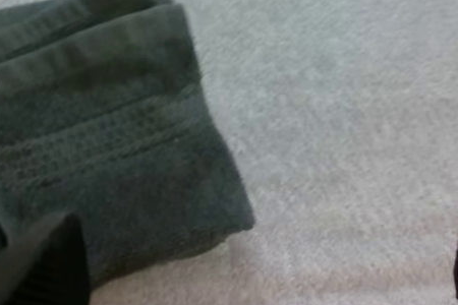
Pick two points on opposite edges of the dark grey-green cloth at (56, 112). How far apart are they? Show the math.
Physical size ≈ 15.9 cm
Endpoints: (25, 5), (106, 279)
Size in the image = √((106 − 25)² + (279 − 5)²) = 286 px
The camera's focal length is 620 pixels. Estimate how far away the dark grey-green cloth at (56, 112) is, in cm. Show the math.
Distance = focal length × physical size ÷ size in the image = 620 × 15.9 ÷ 286 = 34.5 cm
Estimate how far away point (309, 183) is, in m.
0.382
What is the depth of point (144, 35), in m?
0.327
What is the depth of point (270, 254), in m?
0.368
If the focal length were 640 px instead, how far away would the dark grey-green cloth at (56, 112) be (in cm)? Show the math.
Distance = focal length × physical size ÷ size in the image = 640 × 15.9 ÷ 286 = 35.6 cm
